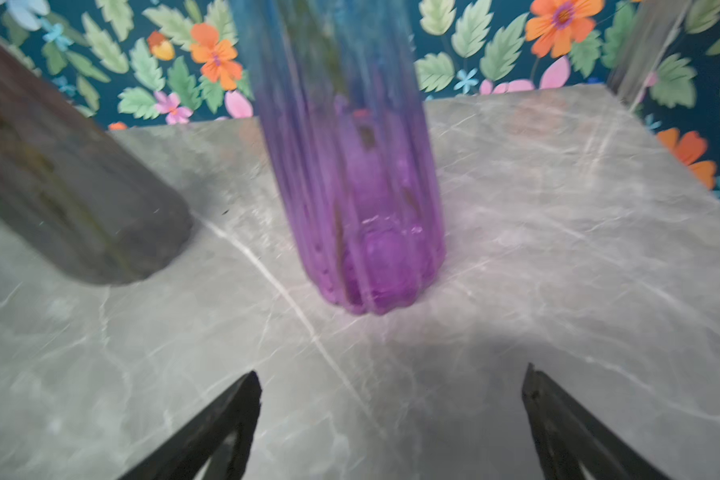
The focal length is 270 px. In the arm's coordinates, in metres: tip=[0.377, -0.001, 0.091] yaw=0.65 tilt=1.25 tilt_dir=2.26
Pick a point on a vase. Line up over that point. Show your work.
Vase: at (327, 52)
Going straight down, the gripper lands at: (403, 436)
Gap right in the picture ~ -0.014 m
Gap up in the picture ~ 0.084 m
Picture right, in the arm's axes = (cos(yaw), sin(yaw)) = (cos(0.65), sin(0.65)) = (0.796, 0.605)
Picture up, in the arm's axes = (-sin(yaw), cos(yaw)) = (-0.605, 0.796)
Move = gap right * picture right + gap up * picture up = -0.014 * (0.796, 0.605) + 0.084 * (-0.605, 0.796) = (-0.062, 0.058) m
Goal = tip + move = (0.377, -0.001) + (-0.062, 0.058) = (0.315, 0.057) m
Length of the move = sqrt((-0.062)**2 + 0.058**2) = 0.085 m
Lined up before moving (within 0.02 m)? 0.085 >= 0.02, so no
